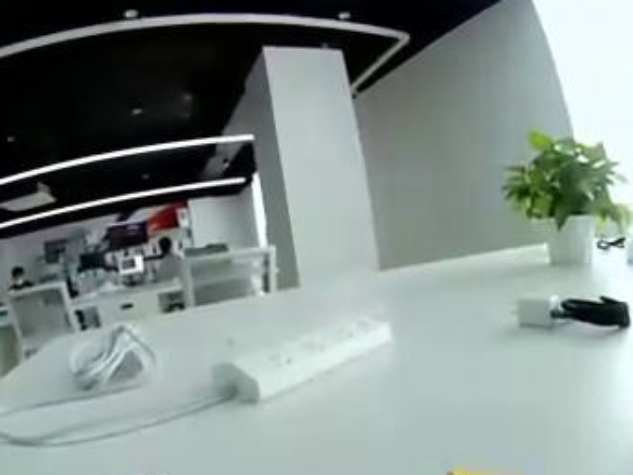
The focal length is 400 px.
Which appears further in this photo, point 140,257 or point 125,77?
point 140,257

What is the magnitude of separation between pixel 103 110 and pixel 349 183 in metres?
2.765

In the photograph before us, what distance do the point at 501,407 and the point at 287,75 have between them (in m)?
3.551

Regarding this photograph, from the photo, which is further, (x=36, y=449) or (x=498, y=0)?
(x=498, y=0)

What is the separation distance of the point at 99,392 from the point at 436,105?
3363 millimetres

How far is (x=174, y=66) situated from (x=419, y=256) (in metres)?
2.967

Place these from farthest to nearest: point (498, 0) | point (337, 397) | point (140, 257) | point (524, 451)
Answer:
point (140, 257), point (498, 0), point (337, 397), point (524, 451)

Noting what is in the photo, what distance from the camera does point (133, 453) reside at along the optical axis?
0.251 meters

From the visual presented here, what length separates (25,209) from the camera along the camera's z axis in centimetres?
445.1

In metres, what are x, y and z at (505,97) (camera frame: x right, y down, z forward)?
(1.384, -1.071, 2.545)

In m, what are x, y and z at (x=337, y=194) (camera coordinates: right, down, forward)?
(0.193, -0.386, 3.523)

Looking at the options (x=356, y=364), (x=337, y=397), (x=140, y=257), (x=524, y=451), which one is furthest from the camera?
(x=140, y=257)

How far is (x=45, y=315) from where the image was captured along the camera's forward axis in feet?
6.386

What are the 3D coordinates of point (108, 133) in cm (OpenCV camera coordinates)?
(-246.1, -135.1, 419.0)

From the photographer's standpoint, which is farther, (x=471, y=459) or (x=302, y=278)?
(x=302, y=278)

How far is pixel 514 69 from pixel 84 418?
3050 mm

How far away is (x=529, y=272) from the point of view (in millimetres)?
845

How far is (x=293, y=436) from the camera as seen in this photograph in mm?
265

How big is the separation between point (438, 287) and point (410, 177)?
296.2 centimetres

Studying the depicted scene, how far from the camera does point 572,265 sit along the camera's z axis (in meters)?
0.866

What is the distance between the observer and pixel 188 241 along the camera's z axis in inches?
202.15

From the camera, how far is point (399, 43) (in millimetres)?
3262

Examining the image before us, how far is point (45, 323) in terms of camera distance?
1946 mm
